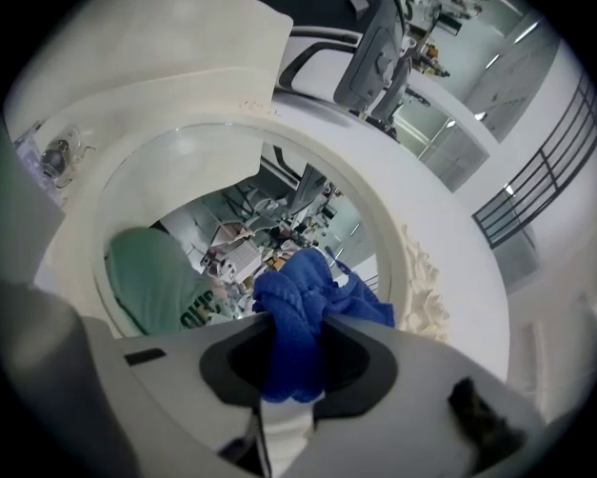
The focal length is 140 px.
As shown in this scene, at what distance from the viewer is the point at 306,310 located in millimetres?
95

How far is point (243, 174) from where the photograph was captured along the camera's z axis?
0.834m

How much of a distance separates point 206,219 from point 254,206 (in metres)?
0.791

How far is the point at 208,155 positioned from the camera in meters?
0.550

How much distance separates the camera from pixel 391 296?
15.1 cm

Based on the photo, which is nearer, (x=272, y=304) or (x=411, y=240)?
(x=272, y=304)

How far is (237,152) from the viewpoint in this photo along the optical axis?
0.673 meters

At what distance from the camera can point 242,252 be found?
2736 mm

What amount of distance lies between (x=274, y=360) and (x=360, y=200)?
29.3 centimetres

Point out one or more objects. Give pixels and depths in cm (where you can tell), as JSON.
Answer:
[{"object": "mirror", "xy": [174, 187]}, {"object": "cloth", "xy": [312, 288], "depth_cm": 10.6}]

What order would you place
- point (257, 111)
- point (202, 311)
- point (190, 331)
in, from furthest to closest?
1. point (202, 311)
2. point (257, 111)
3. point (190, 331)

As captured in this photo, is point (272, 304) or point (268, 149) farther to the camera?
point (268, 149)

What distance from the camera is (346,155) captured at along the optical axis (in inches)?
12.18

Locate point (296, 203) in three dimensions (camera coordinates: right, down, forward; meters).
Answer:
(-0.016, -0.291, 1.148)

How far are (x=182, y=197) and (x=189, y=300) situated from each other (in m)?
0.495

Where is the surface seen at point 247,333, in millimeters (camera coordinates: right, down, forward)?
(-29, 53, 70)

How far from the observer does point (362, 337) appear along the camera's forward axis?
0.205 ft

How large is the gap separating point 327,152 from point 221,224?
1.716m
